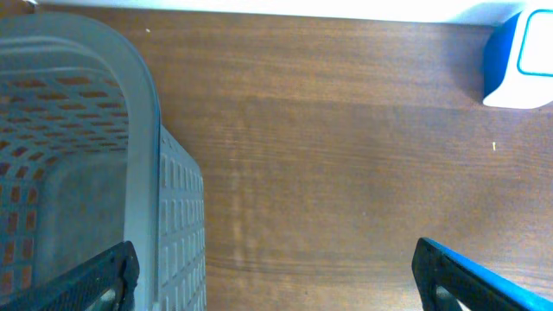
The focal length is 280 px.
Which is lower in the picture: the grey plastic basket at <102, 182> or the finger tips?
the finger tips

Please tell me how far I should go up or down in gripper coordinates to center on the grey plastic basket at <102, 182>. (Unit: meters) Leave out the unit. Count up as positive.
-0.153

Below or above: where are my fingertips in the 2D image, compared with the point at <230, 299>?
above

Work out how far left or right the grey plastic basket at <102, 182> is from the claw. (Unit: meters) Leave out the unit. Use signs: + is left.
+0.270

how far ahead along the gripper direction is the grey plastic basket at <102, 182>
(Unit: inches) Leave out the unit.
11.6

